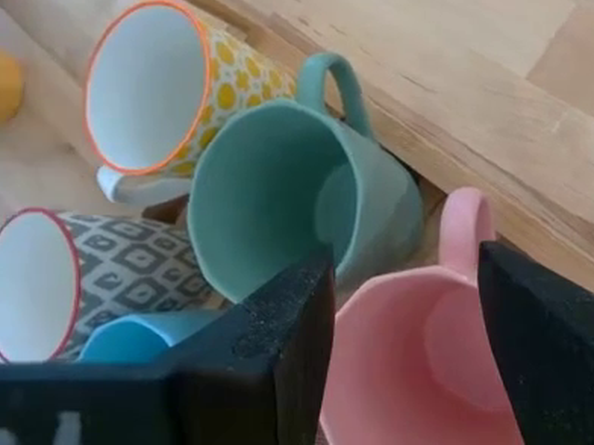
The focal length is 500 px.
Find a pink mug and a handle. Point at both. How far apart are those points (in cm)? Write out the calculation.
Pink mug: pixel (415, 386), depth ≈ 24.4 cm
Handle: pixel (465, 217), depth ≈ 18.6 cm
Gap across the image ≈ 9.0 cm
Depth gap = 24.4 - 18.6 = 5.8 cm
Distance = √(gap across the image² + depth gap²) = √(9.0² + 5.8²) = 10.7 cm
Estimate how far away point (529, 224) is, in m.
0.23
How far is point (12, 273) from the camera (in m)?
0.28
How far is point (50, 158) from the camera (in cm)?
44.1
